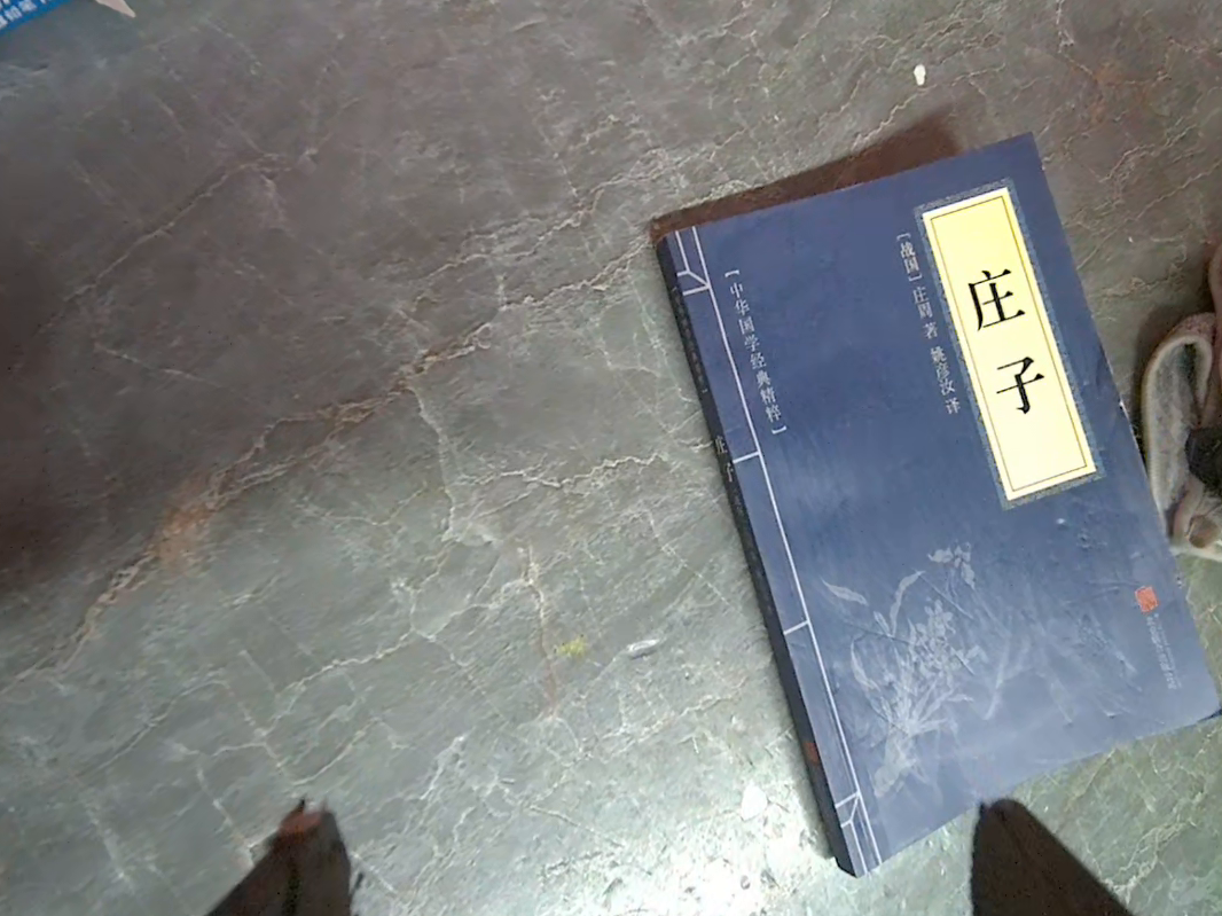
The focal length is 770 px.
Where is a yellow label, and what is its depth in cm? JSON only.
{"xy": [980, 252], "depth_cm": 26.4}
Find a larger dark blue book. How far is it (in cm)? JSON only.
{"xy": [918, 424], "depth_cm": 25.1}
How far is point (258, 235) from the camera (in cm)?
20.0
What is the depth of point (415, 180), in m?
0.217
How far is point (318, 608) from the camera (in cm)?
19.4
